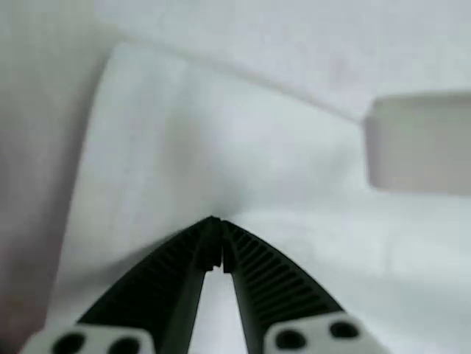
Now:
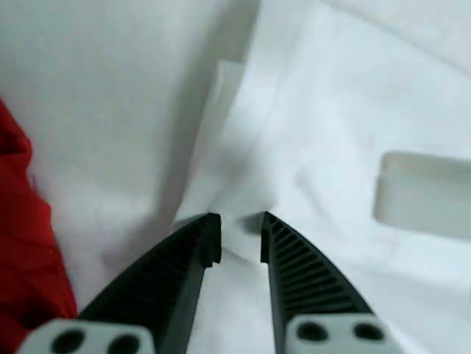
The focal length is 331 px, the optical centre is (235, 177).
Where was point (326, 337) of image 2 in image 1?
on the gripper
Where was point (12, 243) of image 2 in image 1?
out of view
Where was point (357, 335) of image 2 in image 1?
on the gripper
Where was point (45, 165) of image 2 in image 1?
out of view
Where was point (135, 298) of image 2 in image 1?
on the gripper
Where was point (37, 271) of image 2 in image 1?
out of view
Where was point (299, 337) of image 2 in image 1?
on the gripper
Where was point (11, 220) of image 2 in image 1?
out of view
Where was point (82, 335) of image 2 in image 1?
on the gripper
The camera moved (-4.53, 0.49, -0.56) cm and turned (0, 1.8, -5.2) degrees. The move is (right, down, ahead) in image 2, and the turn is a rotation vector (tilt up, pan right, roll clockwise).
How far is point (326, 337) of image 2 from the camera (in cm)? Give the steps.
Same point in image 1: it moves with the camera, so can't triangulate
Depth ≈ 7.3 cm
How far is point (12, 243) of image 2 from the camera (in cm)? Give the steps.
Same point in image 1: out of view, so can't triangulate
Depth ≈ 11.2 cm
